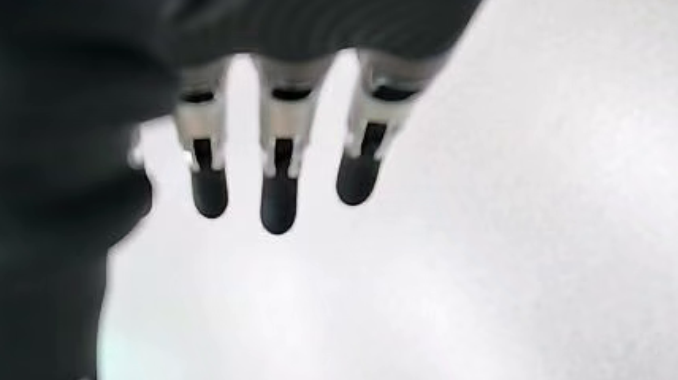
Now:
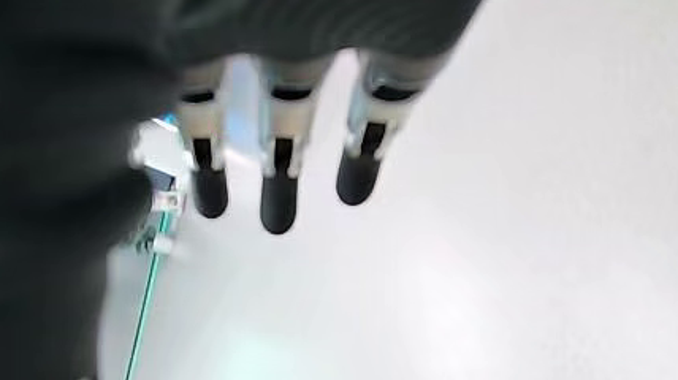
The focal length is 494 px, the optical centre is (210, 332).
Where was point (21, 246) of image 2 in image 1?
on the gripper
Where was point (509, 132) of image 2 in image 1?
hidden
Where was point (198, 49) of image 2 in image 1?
on the gripper
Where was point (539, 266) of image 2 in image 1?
[292, 243]
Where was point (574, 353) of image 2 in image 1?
[315, 311]
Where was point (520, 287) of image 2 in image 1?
[281, 261]
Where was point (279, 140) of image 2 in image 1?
on the gripper
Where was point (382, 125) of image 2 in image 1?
on the gripper
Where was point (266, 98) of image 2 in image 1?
on the gripper
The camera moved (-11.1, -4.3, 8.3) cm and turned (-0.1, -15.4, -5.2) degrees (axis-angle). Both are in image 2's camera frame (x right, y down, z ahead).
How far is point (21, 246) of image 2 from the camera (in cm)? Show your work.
In image 1: it moves with the camera, so can't triangulate
Estimated depth ≈ 6.3 cm
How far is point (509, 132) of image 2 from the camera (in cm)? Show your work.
In image 1: hidden, so can't triangulate
Estimated depth ≈ 99.1 cm
